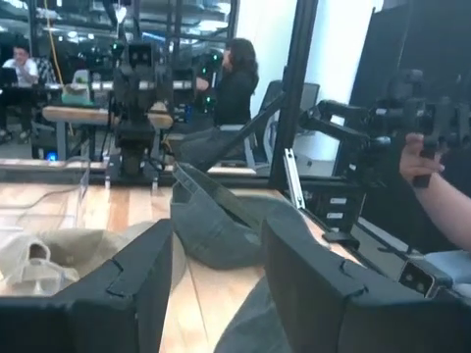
Prompt: Whether the beige hat at (45, 259) is to the gripper's right.
Response: no

Prompt: I want to know how far the beige hat at (45, 259) is from the camera. Give it in centimetres.
Response: 30.3 centimeters

Prompt: How far vertically does the beige hat at (45, 259) sit from the gripper's forward line, in the gripper's own frame (centimetres)?
Response: 12.0 centimeters down

